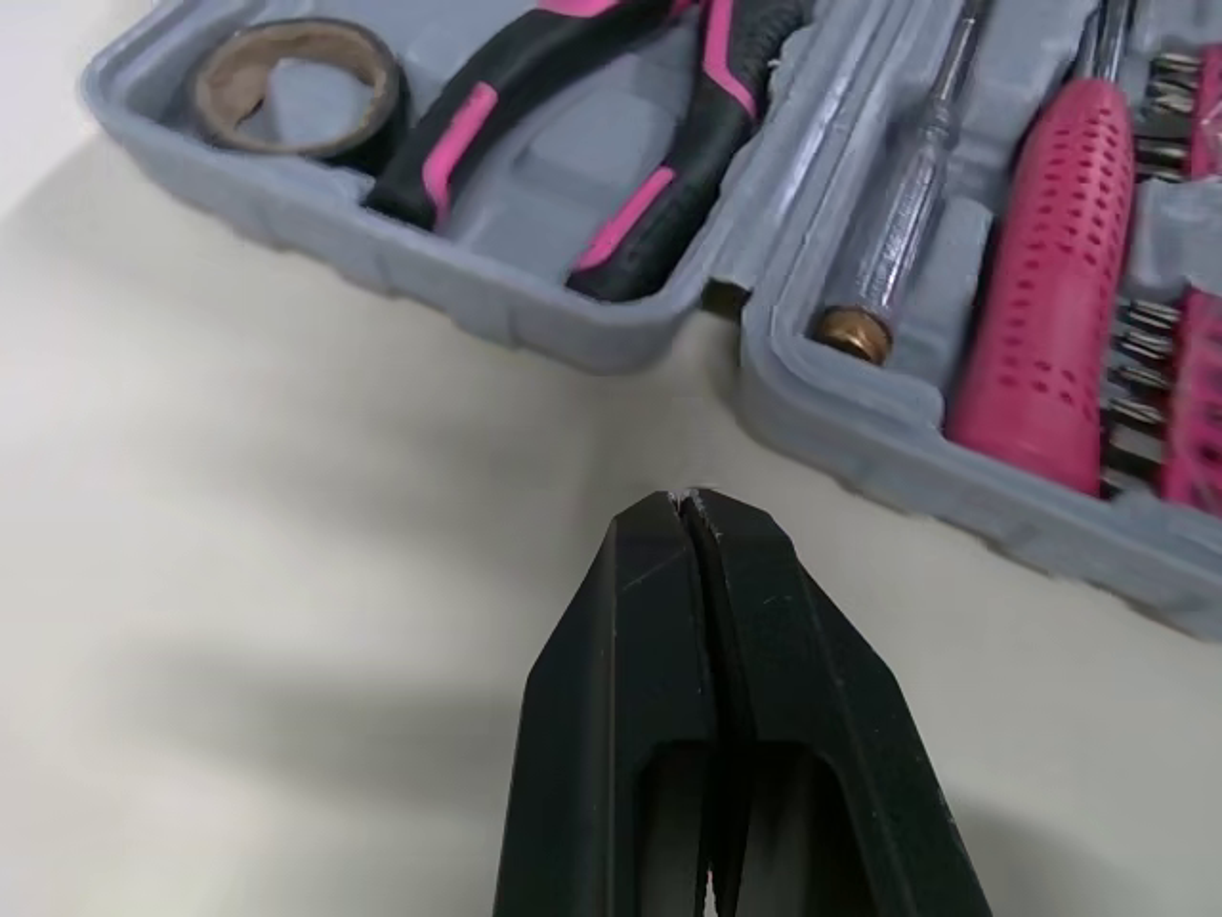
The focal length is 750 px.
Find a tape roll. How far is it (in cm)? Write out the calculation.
Location: (231, 81)
Opposite edges: (199, 70), (408, 105)
Apparent size = sqrt((408 - 199)**2 + (105 - 70)**2) = 212 px
Physical size ~ 4.3 cm
Depth = focal length * physical size / apparent size = 750 * 4.3 / 212 = 15.2 cm
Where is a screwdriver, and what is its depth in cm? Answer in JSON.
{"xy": [1024, 409], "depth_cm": 11.4}
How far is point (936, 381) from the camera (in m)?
0.13
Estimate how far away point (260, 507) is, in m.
0.11
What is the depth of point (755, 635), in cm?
6.4
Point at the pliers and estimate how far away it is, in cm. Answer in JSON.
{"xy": [558, 42], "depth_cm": 14.7}
